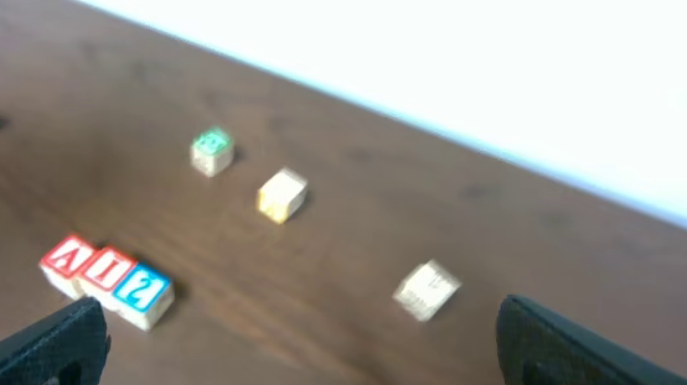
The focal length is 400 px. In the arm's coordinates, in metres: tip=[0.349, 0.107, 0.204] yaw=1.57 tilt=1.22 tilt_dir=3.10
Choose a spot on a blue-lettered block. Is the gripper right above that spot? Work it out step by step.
Blue-lettered block: pixel (143, 294)
Where the gripper would land: below the picture
Error right in the picture ~ -0.089 m
Error up in the picture ~ 0.102 m
Picture right, in the arm's axes = (cos(yaw), sin(yaw)) = (cos(1.57), sin(1.57)) = (0.001, 1.000)
Picture up, in the arm's axes = (-sin(yaw), cos(yaw)) = (-1.000, 0.001)
Move = error right * picture right + error up * picture up = -0.089 * (0.001, 1.000) + 0.102 * (-1.000, 0.001) = (-0.102, -0.089) m
Target = tip + move = (0.349, 0.107) + (-0.102, -0.089) = (0.247, 0.018) m
Length of the move = sqrt((-0.102)**2 + (-0.089)**2) = 0.135 m
Lined up (within 0.02 m)? 0.135 >= 0.02, so no
